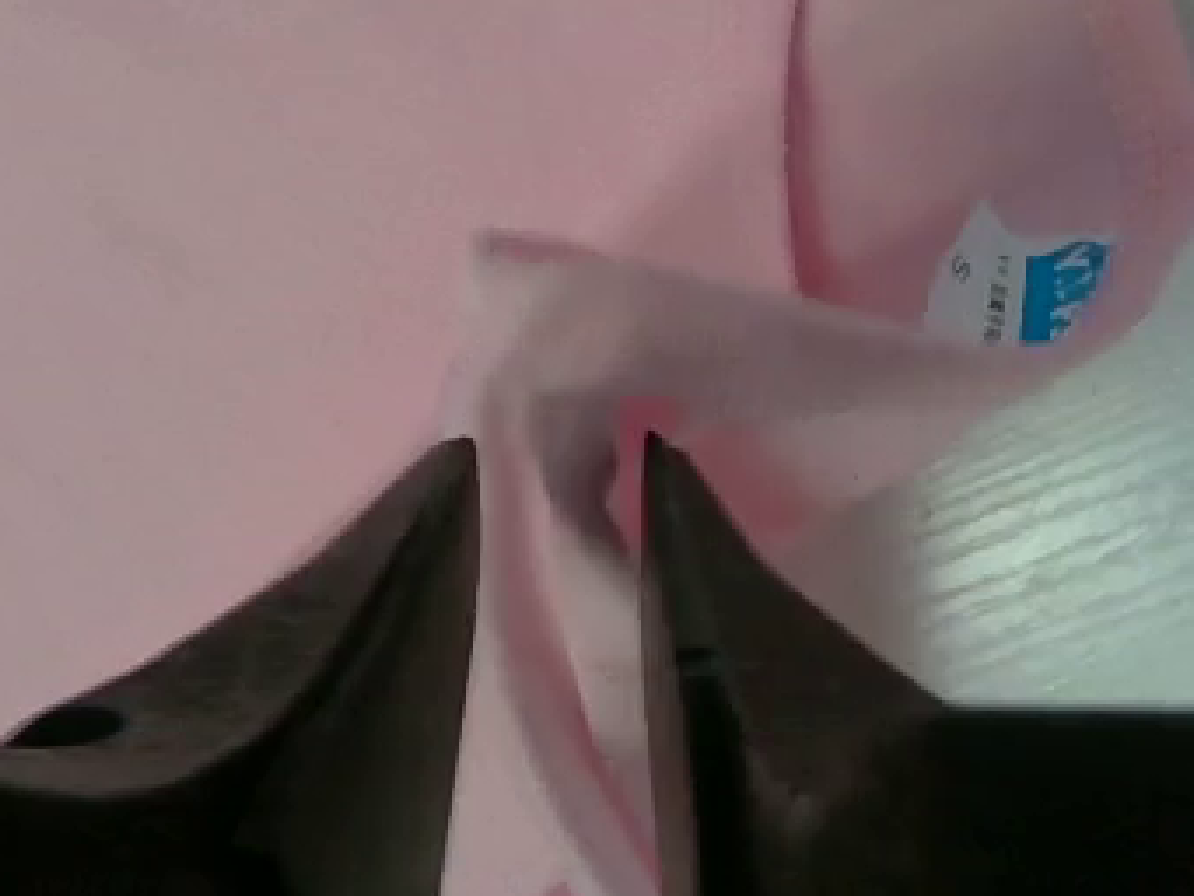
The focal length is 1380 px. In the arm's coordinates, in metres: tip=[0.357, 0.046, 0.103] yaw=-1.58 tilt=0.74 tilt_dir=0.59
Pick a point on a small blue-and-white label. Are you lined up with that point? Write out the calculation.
Small blue-and-white label: at (1052, 292)
Spot straight below the gripper: (707, 369)
Offset right in the image: about 0.036 m
Offset up in the image: about 0.003 m
Image right, in the arm's axes = (cos(yaw), sin(yaw)) = (cos(-1.58), sin(-1.58)) = (-0.009, -1.000)
Image up, in the arm's axes = (-sin(yaw), cos(yaw)) = (1.000, -0.009)
Move = offset right * image right + offset up * image up = 0.036 * (-0.009, -1.000) + 0.003 * (1.000, -0.009) = (0.003, -0.036) m
New position = tip + move = (0.357, 0.046) + (0.003, -0.036) = (0.360, 0.010) m
Distance to move = sqrt(0.003^2 + (-0.036)^2) = 0.036 m
Lined up (within 0.02 m)? 0.036 >= 0.02, so no
